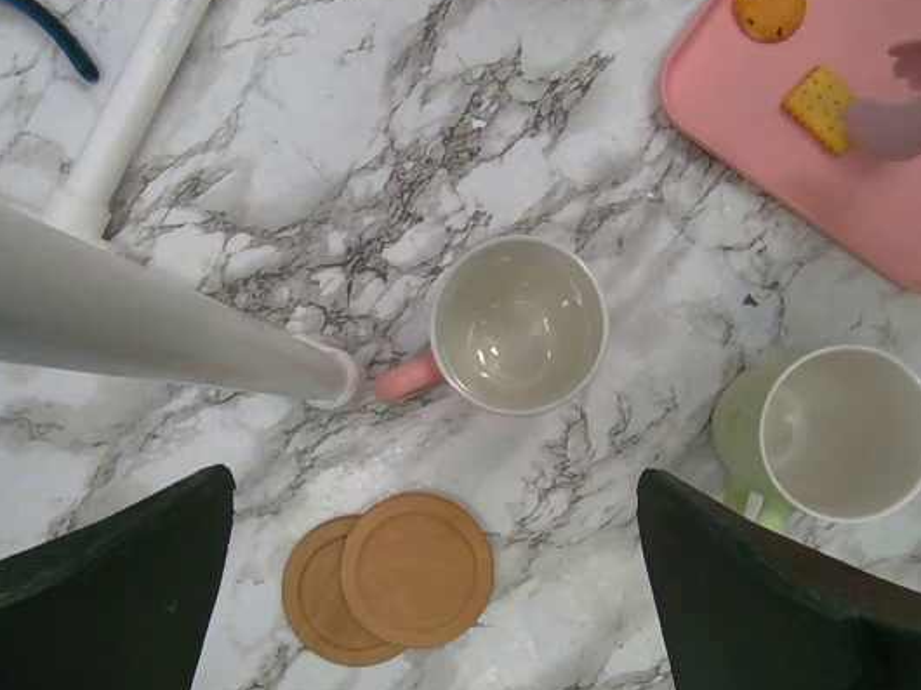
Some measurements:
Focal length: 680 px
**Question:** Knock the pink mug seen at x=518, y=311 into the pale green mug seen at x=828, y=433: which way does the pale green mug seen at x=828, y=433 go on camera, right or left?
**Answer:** right

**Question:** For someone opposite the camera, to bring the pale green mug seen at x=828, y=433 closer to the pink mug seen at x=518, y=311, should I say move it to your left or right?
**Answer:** right

